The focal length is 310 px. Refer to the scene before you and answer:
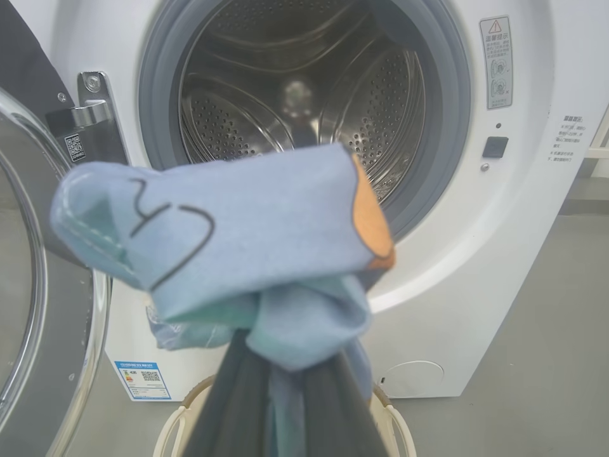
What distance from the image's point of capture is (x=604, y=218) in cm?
112.7

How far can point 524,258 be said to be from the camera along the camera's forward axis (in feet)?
1.267

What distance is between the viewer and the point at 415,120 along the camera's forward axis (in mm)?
347

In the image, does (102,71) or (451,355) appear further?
(451,355)

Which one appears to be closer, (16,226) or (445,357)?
(16,226)

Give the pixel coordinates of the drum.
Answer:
[301, 95]

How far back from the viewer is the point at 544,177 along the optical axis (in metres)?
0.328

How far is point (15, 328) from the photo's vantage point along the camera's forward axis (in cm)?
23.6

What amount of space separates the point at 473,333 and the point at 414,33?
400mm

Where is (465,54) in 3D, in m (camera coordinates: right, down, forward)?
(0.145, -0.158, 0.279)

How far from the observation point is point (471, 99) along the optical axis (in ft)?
0.992

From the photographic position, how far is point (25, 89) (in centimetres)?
20.0

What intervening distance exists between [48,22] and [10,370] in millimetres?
287

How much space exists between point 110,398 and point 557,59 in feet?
2.531

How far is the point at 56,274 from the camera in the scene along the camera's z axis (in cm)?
24.1

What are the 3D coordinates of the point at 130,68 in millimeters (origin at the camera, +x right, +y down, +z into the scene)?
(-158, -145, 269)

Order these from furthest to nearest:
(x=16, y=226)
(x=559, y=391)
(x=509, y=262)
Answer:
(x=559, y=391) > (x=509, y=262) > (x=16, y=226)

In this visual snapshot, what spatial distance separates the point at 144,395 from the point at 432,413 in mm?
480
